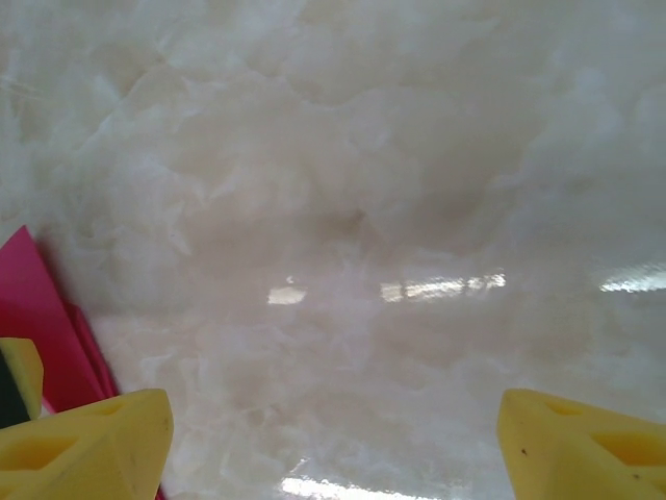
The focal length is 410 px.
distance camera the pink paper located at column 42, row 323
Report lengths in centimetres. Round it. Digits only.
22
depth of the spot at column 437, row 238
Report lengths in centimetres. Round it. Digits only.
14
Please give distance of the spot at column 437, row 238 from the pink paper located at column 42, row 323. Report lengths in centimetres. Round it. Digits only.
21
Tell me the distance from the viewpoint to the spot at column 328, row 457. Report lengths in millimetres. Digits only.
159
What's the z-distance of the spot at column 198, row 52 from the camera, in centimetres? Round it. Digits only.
18
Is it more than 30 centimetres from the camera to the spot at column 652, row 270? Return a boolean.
false
